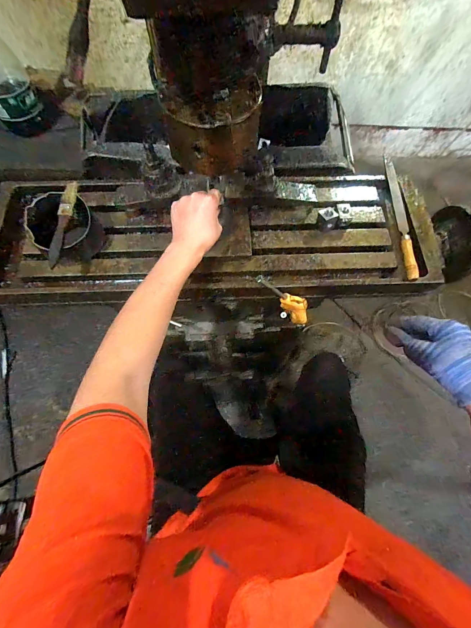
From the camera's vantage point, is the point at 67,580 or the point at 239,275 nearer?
the point at 67,580

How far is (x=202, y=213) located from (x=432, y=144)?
1967 mm

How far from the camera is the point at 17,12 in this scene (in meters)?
1.182

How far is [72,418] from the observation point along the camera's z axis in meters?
0.247

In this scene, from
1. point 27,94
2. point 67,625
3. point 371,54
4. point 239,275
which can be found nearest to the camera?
point 67,625

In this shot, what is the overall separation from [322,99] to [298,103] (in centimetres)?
5.4

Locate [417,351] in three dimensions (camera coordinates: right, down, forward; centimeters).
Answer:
(22.5, 4.6, 36.2)

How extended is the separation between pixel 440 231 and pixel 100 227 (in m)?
0.665

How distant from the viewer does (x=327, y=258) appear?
50.4 cm

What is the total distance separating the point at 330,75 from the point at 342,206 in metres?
1.272

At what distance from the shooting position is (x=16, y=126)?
113.3 cm

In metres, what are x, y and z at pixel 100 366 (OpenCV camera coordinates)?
(-0.133, 0.051, 0.287)

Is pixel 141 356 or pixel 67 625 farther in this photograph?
pixel 141 356

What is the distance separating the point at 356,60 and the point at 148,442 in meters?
1.748

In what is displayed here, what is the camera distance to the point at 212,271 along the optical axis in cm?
50.0

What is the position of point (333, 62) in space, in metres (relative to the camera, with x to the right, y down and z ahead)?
(0.438, -1.135, 1.291)

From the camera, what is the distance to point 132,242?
52.1 centimetres

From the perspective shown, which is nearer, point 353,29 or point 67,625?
point 67,625

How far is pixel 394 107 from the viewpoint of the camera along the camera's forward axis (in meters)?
1.507

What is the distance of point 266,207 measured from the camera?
1.776 feet

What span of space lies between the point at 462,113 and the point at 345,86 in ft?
2.224

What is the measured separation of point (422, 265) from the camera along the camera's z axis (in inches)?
20.16

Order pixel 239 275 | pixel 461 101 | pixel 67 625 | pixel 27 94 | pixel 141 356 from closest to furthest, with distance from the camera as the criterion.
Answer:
pixel 67 625 < pixel 141 356 < pixel 239 275 < pixel 27 94 < pixel 461 101
